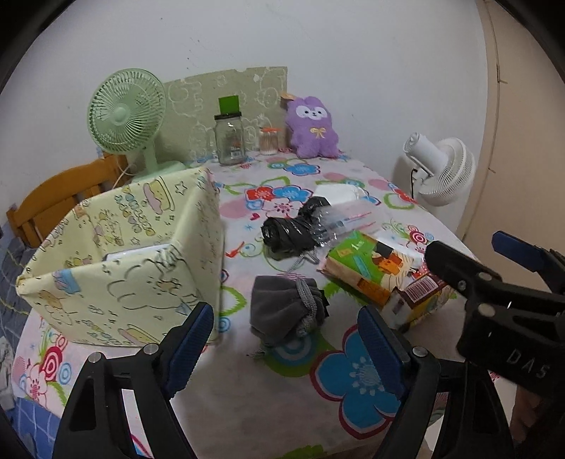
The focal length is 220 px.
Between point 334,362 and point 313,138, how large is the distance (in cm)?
53.5

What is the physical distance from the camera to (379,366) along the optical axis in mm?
76

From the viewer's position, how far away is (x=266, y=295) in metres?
0.157

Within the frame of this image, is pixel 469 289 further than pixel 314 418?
No

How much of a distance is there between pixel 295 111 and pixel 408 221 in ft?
1.468

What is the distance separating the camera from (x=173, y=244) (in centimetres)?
10.5

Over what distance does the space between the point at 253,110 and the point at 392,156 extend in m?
0.559

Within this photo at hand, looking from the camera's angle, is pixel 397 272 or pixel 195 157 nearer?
pixel 397 272

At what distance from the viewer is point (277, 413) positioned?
115 mm

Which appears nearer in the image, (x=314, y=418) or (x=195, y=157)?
(x=314, y=418)

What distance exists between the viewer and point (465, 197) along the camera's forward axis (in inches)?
35.62

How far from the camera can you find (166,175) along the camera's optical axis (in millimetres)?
207

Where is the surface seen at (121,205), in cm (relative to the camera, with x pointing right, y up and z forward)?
(-19.7, 5.0, 20.5)

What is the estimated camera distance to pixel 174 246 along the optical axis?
0.103 meters

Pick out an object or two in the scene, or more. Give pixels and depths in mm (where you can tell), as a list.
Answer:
- wooden chair [60,201]
- yellow fabric box [123,254]
- white cloth [339,194]: 307 mm
- glass jar [229,137]
- green fan [127,113]: 309 mm
- grey drawstring pouch [286,310]: 147 mm

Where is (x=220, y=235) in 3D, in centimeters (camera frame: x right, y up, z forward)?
(-7.1, 1.3, 23.5)

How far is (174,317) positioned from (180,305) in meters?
0.016

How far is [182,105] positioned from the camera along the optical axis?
0.507m
